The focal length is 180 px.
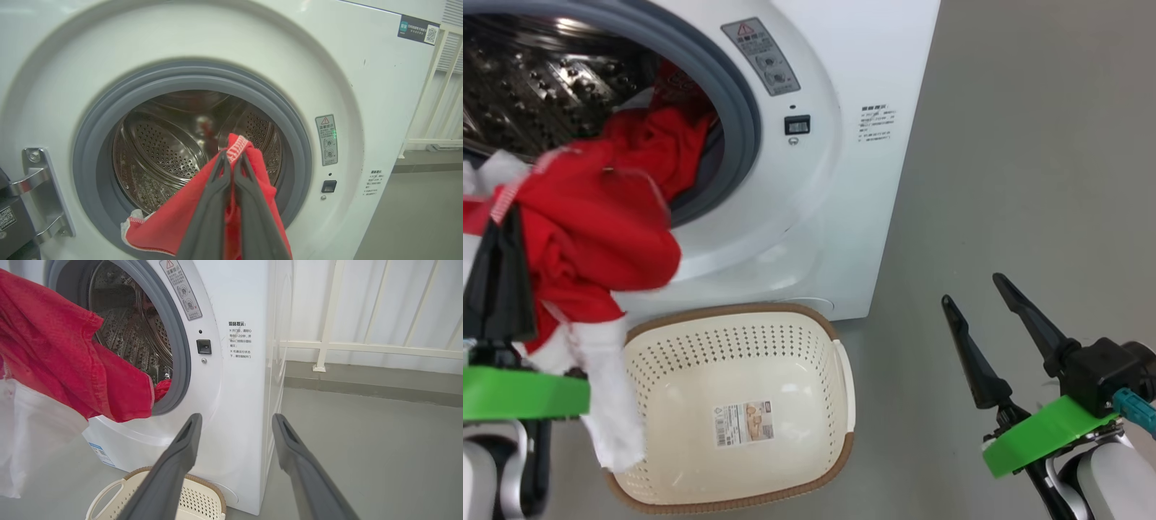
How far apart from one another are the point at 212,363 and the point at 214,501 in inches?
12.69

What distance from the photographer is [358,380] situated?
889mm

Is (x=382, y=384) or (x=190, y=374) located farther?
(x=382, y=384)

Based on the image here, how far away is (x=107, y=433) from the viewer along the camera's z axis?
479 millimetres

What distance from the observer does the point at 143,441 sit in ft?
1.423

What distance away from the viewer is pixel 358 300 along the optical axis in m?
0.827

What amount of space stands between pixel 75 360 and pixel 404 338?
124.1 cm

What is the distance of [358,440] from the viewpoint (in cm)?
65.2

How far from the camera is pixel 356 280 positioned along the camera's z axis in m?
0.792

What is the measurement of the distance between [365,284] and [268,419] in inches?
35.99

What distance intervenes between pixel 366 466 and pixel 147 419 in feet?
2.216

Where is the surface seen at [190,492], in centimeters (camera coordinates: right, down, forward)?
(-10.0, 25.9, 44.3)

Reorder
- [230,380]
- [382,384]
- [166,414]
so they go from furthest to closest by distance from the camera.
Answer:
[382,384] > [166,414] > [230,380]

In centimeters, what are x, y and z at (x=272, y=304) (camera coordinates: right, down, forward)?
(4.9, -10.1, 20.8)

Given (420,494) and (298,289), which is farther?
(298,289)

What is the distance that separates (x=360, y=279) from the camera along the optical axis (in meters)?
0.787

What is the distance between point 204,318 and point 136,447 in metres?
0.392

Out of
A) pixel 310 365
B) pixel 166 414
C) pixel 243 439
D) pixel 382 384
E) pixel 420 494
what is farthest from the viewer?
pixel 310 365

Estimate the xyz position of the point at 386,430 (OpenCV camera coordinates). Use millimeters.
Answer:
(615, 160, 679)

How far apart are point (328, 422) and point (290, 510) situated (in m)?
0.415

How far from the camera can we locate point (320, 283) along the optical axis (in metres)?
0.840

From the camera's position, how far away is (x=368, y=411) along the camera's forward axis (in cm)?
77.9

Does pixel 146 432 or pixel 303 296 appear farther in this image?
pixel 303 296
